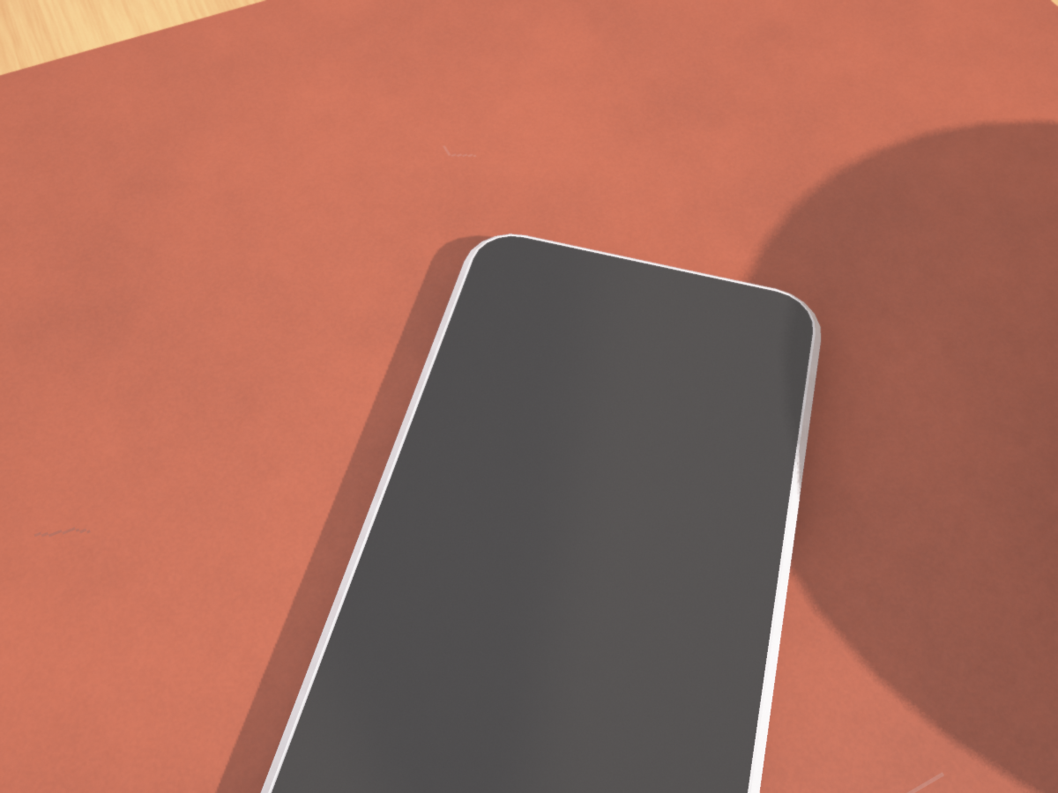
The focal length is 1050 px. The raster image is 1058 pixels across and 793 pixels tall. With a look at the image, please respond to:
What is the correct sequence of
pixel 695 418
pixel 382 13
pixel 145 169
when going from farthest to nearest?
pixel 382 13
pixel 145 169
pixel 695 418

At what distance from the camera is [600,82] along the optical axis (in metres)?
0.25

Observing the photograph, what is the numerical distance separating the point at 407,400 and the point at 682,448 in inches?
2.13

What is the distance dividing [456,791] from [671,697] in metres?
0.04

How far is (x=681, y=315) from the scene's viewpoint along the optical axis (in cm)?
20.6

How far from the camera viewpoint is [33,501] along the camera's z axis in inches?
7.49

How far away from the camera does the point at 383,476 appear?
0.19 meters

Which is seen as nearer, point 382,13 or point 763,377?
point 763,377

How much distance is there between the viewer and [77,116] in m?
0.24

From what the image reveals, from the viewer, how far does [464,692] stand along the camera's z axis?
0.542 ft

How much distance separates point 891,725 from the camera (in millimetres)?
172

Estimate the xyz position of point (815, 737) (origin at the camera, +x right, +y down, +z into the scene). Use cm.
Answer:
(4.7, 5.6, 17.1)

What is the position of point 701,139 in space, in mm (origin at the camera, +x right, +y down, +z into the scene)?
(40, -60, 244)

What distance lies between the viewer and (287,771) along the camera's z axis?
0.16m

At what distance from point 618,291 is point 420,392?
0.04 m

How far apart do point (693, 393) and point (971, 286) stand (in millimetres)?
72

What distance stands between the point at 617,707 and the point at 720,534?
36 millimetres

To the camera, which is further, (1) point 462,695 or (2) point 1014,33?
(2) point 1014,33

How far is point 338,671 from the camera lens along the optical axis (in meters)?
0.17

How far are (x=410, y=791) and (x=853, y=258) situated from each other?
14.3 cm

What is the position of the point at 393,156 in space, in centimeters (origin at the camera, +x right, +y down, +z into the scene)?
(-3.1, -5.5, 23.9)

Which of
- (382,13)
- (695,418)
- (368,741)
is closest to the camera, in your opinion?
(368,741)
